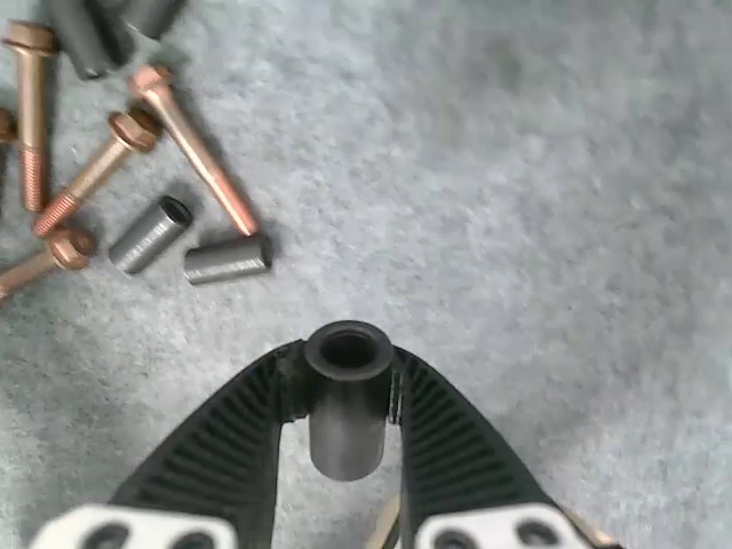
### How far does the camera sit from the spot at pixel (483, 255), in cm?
Its depth is about 22.5 cm.

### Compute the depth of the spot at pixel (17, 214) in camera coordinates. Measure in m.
It's 0.226 m away.

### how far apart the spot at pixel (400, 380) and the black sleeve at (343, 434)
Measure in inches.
approx 0.8 in

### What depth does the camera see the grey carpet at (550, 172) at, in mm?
Approximately 211 mm.

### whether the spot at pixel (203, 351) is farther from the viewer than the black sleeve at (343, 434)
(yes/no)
Yes

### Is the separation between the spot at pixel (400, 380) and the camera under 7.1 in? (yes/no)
Yes

